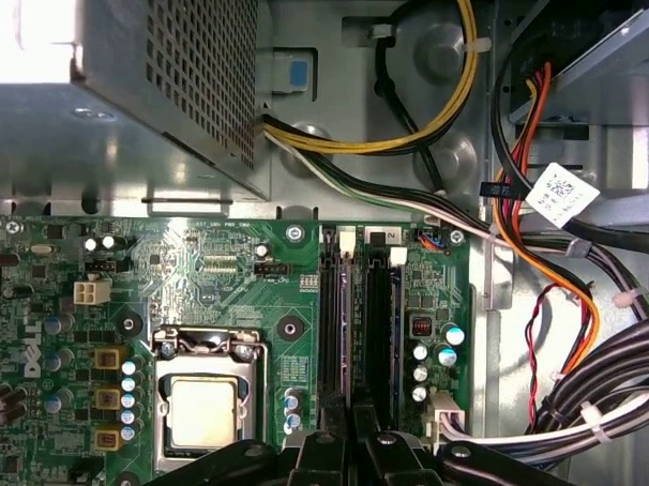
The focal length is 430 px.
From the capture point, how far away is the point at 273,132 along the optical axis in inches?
7.09

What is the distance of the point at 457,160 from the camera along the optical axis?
20.0 centimetres

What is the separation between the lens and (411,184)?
0.650ft

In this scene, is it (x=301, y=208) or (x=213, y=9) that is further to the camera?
(x=301, y=208)

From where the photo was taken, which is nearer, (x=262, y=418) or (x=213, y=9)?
(x=213, y=9)

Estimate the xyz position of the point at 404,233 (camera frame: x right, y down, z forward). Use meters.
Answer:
(0.035, -0.004, 0.190)

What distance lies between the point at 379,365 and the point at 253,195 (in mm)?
90

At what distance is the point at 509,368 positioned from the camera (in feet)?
0.66

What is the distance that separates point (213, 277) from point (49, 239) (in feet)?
0.26

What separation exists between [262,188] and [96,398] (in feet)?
0.39

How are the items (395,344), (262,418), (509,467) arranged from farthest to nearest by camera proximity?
(262,418) > (395,344) > (509,467)

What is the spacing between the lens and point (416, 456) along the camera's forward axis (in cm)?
9.7

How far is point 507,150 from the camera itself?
0.414 ft

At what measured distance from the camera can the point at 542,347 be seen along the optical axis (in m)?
0.20

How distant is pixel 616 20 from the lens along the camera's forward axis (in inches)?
4.79

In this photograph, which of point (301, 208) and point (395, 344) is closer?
point (395, 344)

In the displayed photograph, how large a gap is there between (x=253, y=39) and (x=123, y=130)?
0.10 metres

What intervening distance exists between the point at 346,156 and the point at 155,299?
0.358 feet

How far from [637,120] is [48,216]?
0.885ft

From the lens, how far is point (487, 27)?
0.644 ft

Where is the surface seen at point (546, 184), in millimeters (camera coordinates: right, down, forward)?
(59, -15, 112)

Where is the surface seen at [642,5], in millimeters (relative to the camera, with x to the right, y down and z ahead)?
(84, -63, 112)

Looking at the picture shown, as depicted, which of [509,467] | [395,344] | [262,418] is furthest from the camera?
[262,418]
